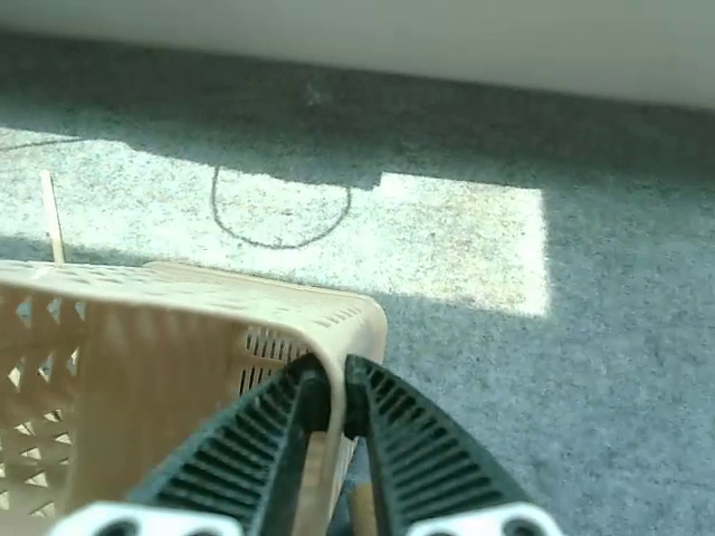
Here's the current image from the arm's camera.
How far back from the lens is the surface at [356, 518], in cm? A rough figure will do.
approximately 24cm
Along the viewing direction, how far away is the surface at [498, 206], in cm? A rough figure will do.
approximately 36cm
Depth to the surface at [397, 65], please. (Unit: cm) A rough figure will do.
approximately 43cm
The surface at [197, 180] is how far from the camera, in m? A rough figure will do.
approximately 0.36m
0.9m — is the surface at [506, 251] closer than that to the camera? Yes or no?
yes
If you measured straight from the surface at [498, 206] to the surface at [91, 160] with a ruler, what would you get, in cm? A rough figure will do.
approximately 29cm
